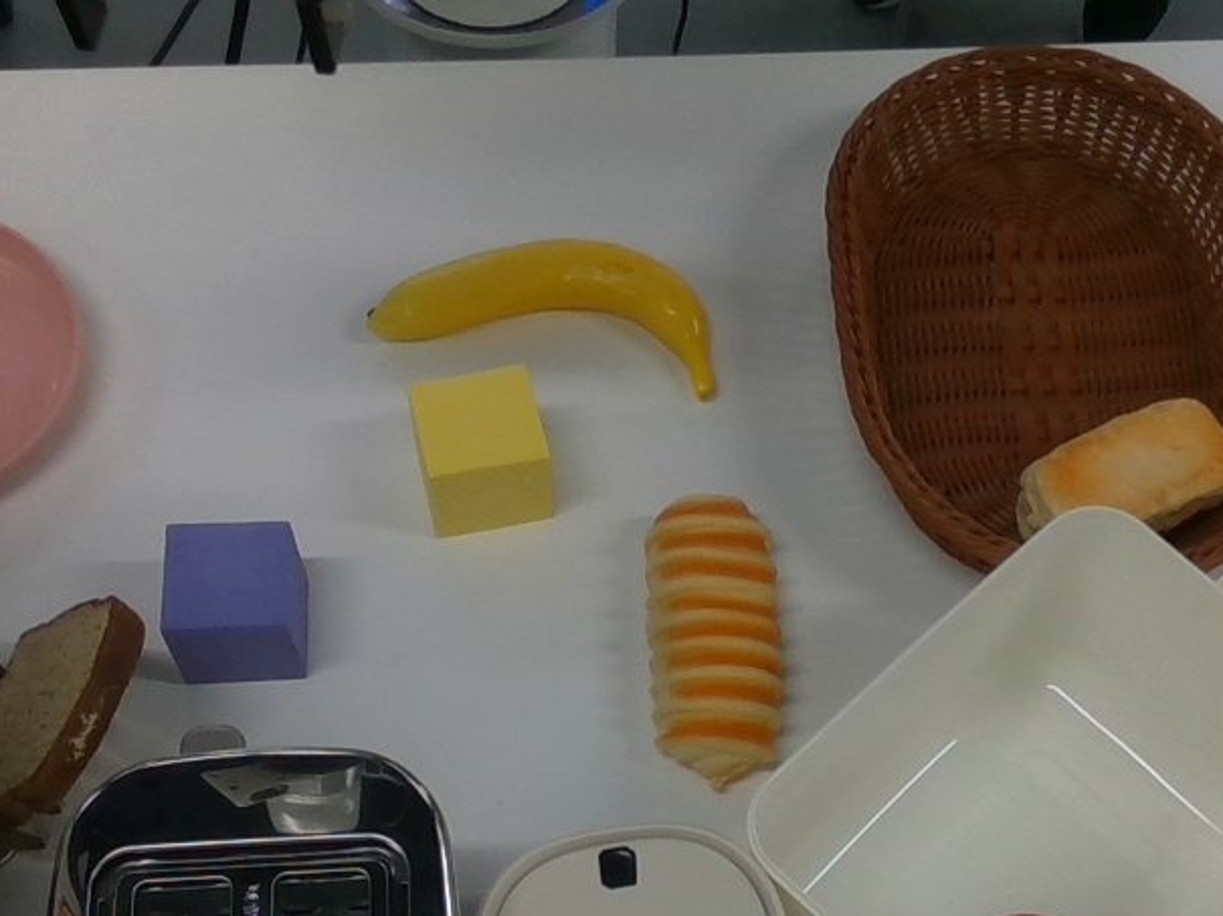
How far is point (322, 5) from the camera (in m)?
0.64
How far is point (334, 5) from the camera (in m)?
0.64
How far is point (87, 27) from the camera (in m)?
0.67
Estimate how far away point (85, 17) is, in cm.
66.6
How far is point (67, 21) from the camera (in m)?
0.66
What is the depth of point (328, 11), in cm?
64.1
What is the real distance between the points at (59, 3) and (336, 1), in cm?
10.3
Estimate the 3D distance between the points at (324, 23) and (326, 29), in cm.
0.3
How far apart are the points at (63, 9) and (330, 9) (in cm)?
10.1
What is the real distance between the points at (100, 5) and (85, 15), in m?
0.01
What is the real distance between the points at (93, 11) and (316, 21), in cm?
9.1
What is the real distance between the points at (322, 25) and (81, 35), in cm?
9.4
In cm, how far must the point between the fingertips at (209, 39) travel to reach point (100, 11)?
4.2
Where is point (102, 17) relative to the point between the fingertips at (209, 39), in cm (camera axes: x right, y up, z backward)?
-4.1, 1.0, -0.4
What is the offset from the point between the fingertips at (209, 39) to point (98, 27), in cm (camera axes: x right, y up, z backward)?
-4.2, 0.5, -0.2
